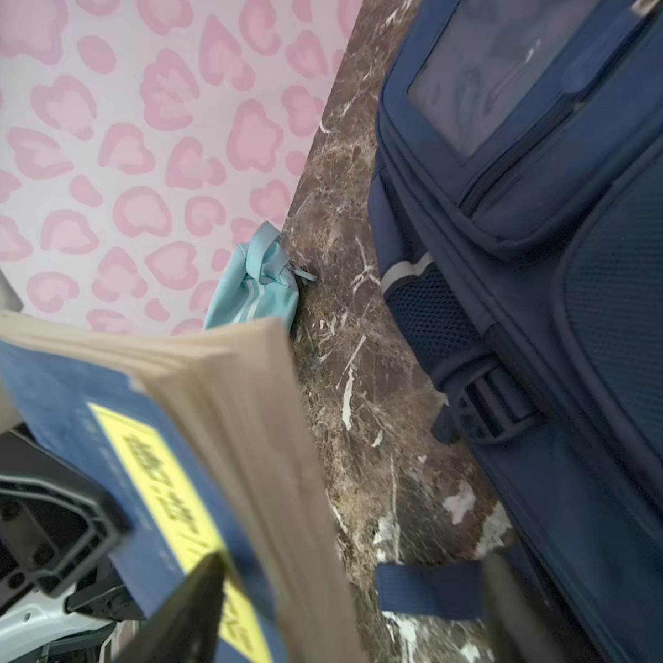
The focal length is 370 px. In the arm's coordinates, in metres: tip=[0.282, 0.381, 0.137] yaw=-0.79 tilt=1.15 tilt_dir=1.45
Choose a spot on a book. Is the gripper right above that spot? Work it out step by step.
Book: pixel (100, 401)
Where the gripper would land: (535, 514)
Gap right in the image ≈ -0.021 m
Gap up in the image ≈ 0.031 m
Image right, in the arm's axes = (cos(yaw), sin(yaw)) = (cos(-0.79), sin(-0.79)) = (0.704, -0.710)
Image up, in the arm's axes = (-sin(yaw), cos(yaw)) = (0.710, 0.704)
Move = gap right · image right + gap up · image up = -0.021 · (0.704, -0.710) + 0.031 · (0.710, 0.704) = (0.007, 0.037) m
Target = tip + move = (0.282, 0.381) + (0.007, 0.037) = (0.289, 0.418) m
Length of the move = √(0.007² + 0.037²) = 0.038 m
Lined up (within 0.02 m)? 0.038 ≥ 0.02, so no
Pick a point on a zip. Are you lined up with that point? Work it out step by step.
Zip: pixel (587, 72)
Where the gripper would land: (535, 514)
Gap right in the image ≈ 0.054 m
Gap up in the image ≈ 0.159 m
Image right, in the arm's axes = (cos(yaw), sin(yaw)) = (cos(-0.79), sin(-0.79)) = (0.704, -0.710)
Image up, in the arm's axes = (-sin(yaw), cos(yaw)) = (0.710, 0.704)
Move = gap right · image right + gap up · image up = 0.054 · (0.704, -0.710) + 0.159 · (0.710, 0.704) = (0.151, 0.074) m
Target = tip + move = (0.282, 0.381) + (0.151, 0.074) = (0.433, 0.455) m
Length of the move = √(0.151² + 0.074²) = 0.168 m
Lined up (within 0.02 m)? 0.168 ≥ 0.02, so no
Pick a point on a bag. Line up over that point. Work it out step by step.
Bag: pixel (255, 293)
Where the gripper would land: (535, 514)
Gap right in the image ≈ -0.297 m
Gap up in the image ≈ 0.196 m
Image right, in the arm's axes = (cos(yaw), sin(yaw)) = (cos(-0.79), sin(-0.79)) = (0.704, -0.710)
Image up, in the arm's axes = (-sin(yaw), cos(yaw)) = (0.710, 0.704)
Move = gap right · image right + gap up · image up = -0.297 · (0.704, -0.710) + 0.196 · (0.710, 0.704) = (-0.070, 0.349) m
Target = tip + move = (0.282, 0.381) + (-0.070, 0.349) = (0.212, 0.730) m
Length of the move = √((-0.070)² + 0.349²) = 0.356 m
Lined up to begin with (within 0.02 m)? 0.356 ≥ 0.02, so no
